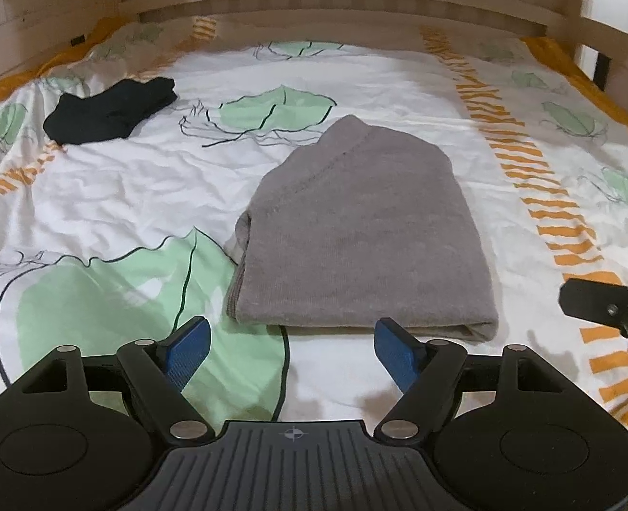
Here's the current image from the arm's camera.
<question>what is distance of the spot at pixel (476, 170) to the camera
A: 1731mm
B: 438mm
C: 871mm
D: 3439mm</question>
<answer>B</answer>
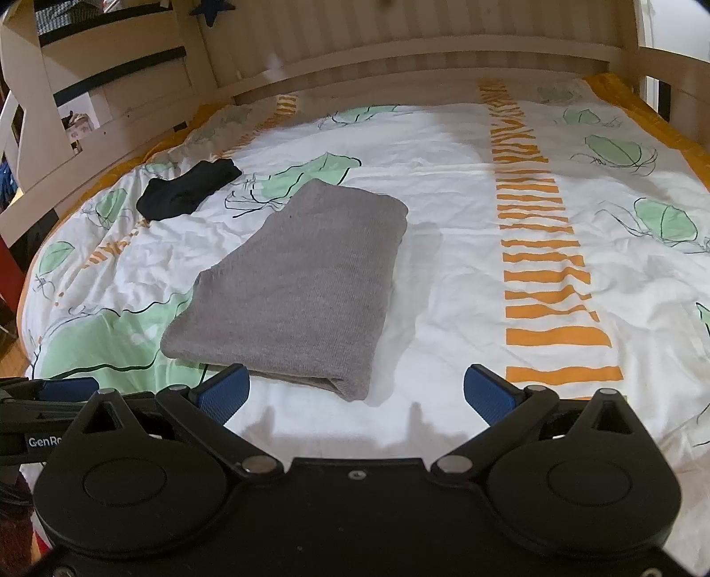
<question>what is distance of the spot at pixel (471, 194) to the camera
A: 436mm
B: 110mm
C: 219mm
D: 55mm</question>
<answer>A</answer>
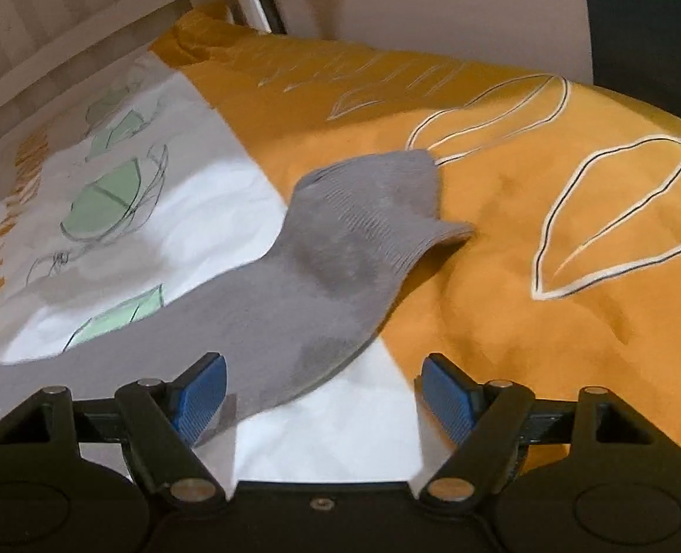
<question>what is distance of the spot at pixel (55, 183) to the camera
A: 1083mm
B: 562mm
C: 291mm</question>
<answer>B</answer>
